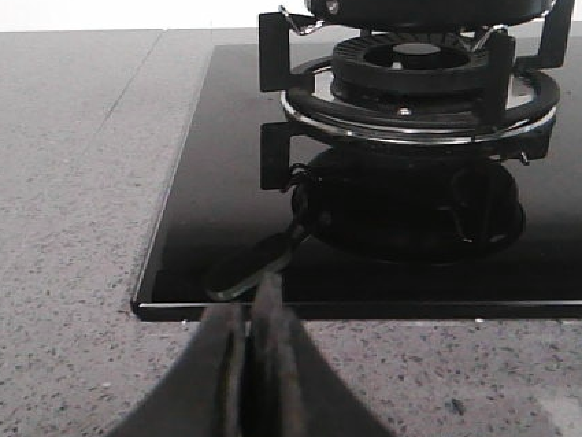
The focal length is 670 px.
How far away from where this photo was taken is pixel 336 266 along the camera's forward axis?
0.28 m

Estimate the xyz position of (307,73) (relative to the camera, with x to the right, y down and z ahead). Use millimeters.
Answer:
(11, -94, 438)

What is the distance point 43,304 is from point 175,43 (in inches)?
16.89

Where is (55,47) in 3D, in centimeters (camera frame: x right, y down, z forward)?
(-22.2, -16.1, 62.5)

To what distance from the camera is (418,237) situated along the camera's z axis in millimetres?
295

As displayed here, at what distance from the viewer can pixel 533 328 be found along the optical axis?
247mm

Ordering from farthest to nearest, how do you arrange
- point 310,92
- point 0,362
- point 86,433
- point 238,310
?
point 310,92, point 0,362, point 86,433, point 238,310

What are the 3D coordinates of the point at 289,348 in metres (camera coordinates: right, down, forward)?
(0.000, 0.018, 0.093)

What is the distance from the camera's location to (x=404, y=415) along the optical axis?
0.21 m

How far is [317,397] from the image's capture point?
8.0 centimetres

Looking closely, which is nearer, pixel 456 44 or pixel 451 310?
pixel 451 310

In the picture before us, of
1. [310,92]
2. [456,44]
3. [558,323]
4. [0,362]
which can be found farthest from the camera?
[310,92]

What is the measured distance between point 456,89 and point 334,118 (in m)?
0.07

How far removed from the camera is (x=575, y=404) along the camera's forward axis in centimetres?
21.4

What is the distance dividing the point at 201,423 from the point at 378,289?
0.637 feet

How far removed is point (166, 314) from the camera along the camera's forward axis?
0.819 feet

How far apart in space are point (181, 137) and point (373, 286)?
19.6 cm

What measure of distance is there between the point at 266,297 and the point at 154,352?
132mm

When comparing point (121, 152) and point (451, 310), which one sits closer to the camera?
point (451, 310)

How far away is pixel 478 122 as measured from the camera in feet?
1.25

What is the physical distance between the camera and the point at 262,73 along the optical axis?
42.5cm

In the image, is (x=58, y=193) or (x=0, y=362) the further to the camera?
(x=58, y=193)

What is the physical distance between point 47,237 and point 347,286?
0.14m
